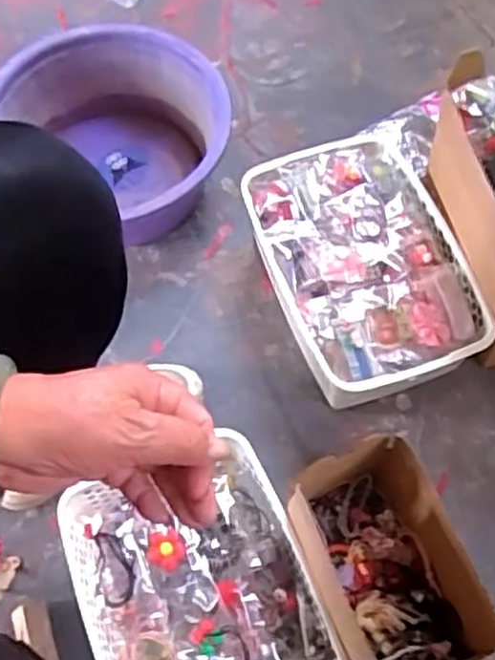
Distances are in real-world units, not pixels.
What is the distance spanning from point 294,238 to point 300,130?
9.38 inches

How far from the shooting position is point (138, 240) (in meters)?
0.954

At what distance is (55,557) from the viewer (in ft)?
2.487

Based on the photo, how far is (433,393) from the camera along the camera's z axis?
0.836m

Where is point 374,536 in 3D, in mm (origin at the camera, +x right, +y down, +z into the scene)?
(122, 199, 704)

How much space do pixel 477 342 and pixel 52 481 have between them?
1.691ft

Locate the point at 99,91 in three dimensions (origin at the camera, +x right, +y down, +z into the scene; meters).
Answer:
(-0.194, -0.311, 1.004)

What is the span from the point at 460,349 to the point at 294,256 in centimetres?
19.8

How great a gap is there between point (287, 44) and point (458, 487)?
67.8cm

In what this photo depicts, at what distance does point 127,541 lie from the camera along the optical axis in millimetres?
691

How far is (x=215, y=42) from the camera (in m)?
1.115

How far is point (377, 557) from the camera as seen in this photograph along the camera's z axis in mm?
695

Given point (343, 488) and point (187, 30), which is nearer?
point (343, 488)

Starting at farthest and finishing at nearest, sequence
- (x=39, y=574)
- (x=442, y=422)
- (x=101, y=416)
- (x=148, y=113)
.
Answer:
1. (x=148, y=113)
2. (x=442, y=422)
3. (x=39, y=574)
4. (x=101, y=416)

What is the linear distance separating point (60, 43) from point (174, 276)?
326 millimetres

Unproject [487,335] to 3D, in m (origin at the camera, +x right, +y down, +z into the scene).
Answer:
(0.245, 0.007, 0.758)

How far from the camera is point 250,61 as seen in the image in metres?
1.068

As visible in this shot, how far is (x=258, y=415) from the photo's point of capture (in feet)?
2.764

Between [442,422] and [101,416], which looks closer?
[101,416]

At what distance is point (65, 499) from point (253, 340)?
292 mm

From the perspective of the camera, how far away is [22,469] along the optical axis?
1.132ft

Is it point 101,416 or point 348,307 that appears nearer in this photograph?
point 101,416

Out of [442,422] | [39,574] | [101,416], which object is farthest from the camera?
[442,422]
